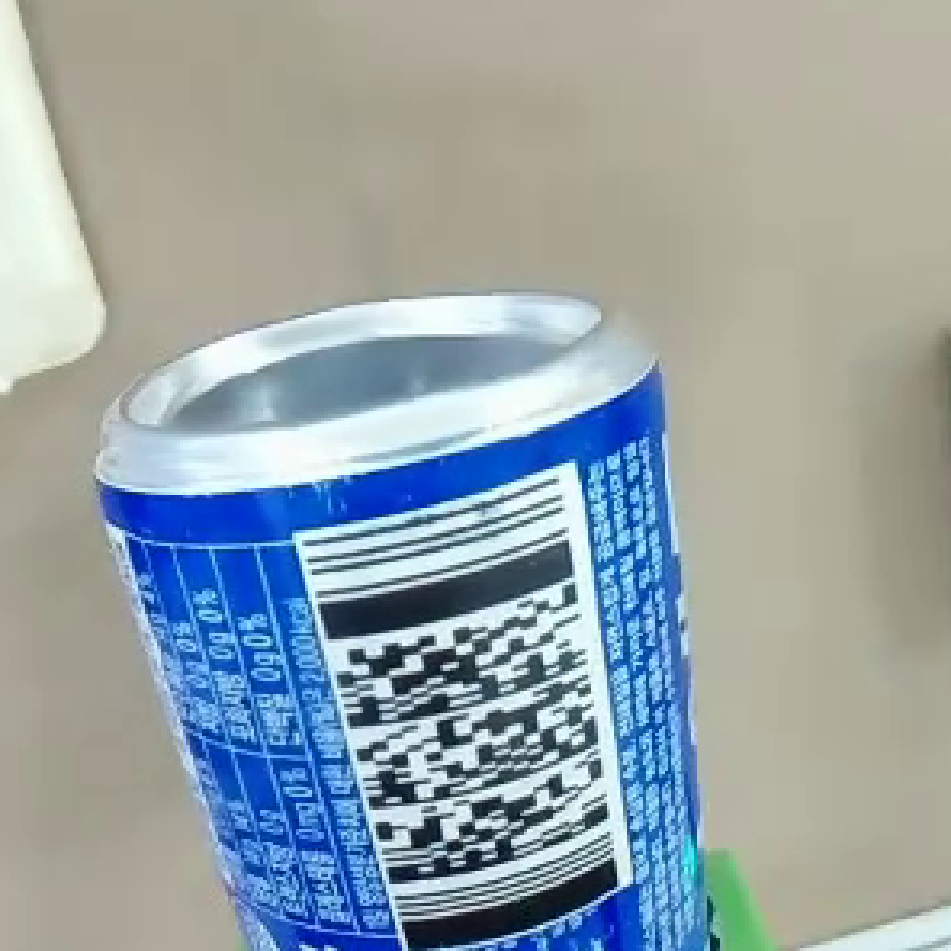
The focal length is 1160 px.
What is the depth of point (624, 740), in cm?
10.3
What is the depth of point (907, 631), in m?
0.49
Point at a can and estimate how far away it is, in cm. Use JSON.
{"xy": [387, 515], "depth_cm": 9.0}
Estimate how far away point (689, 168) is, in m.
0.42
